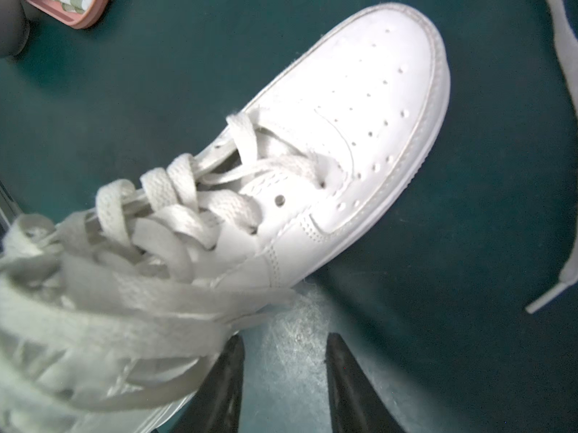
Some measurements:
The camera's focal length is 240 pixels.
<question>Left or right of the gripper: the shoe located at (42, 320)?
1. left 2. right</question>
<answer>1. left</answer>
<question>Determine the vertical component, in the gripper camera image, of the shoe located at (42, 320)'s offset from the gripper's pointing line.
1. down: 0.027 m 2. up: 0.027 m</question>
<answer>2. up: 0.027 m</answer>
